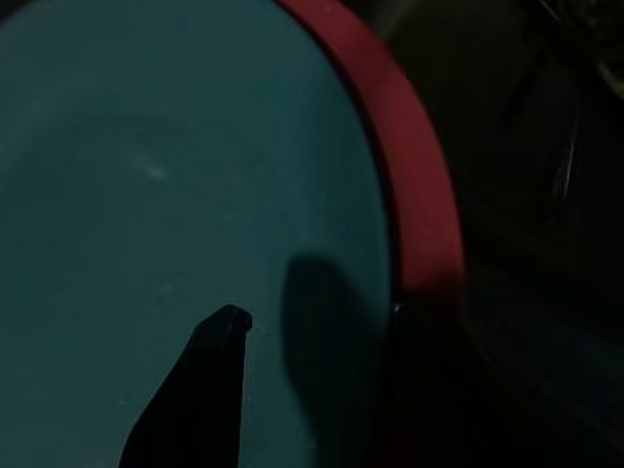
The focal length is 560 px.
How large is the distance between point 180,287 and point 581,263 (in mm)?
244

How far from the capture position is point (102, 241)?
167mm

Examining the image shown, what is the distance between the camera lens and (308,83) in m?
0.12

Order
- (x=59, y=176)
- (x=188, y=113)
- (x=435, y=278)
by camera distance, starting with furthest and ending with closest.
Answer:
(x=59, y=176)
(x=188, y=113)
(x=435, y=278)

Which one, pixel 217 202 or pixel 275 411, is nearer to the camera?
pixel 275 411

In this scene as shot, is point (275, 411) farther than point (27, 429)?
No

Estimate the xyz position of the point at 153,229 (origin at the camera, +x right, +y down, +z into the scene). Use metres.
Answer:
(-0.046, -0.001, 0.157)

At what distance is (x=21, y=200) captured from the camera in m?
0.19

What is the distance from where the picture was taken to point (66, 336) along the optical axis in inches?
6.61

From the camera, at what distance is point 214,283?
0.14 metres

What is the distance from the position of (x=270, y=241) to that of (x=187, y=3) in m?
0.07

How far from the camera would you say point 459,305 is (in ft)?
0.34

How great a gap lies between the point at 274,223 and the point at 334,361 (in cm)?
3.7

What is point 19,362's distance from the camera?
0.17 metres

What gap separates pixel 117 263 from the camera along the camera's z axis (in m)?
0.16

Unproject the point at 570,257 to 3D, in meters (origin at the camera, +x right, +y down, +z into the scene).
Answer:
(0.143, 0.013, 0.314)

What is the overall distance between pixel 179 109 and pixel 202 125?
0.034 feet
